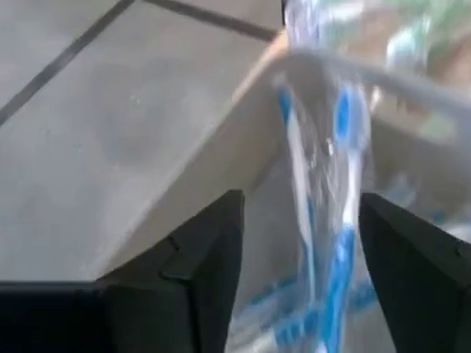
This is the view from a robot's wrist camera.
Query: Could you tell me the side and height adjustment to line the gripper up with the blue-bristled toothbrush at pixel [287, 101]? Answer in mm. Digits only. Count right and down as positive.
Result: (-2, -14)
Query: Distance the end effector must still advance to draw even with the blue-bristled toothbrush at pixel [287, 101]? Answer in mm. Digits only.
Result: 91
